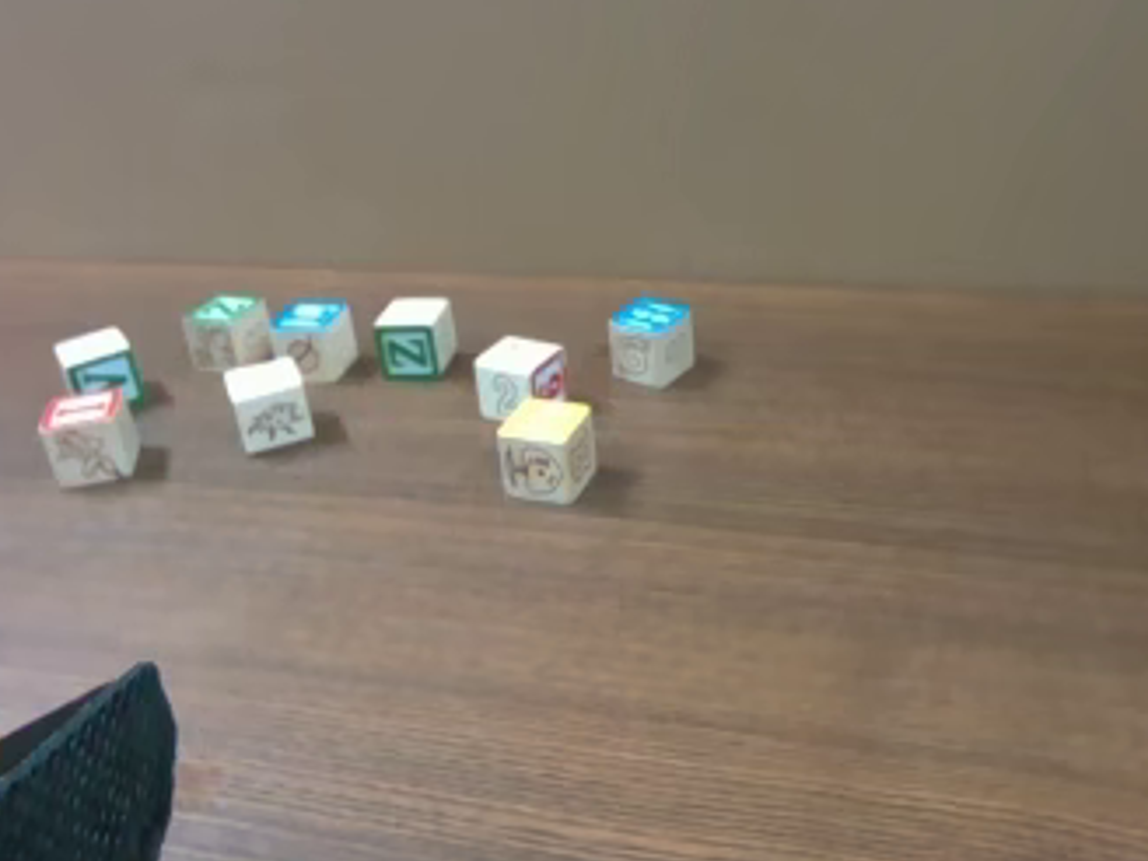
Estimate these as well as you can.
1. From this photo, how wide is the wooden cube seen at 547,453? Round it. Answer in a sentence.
Width-wise, the wooden cube seen at 547,453 comes in at 4 cm.
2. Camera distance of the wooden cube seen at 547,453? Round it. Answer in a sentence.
The wooden cube seen at 547,453 appears at a camera distance of 45 cm.
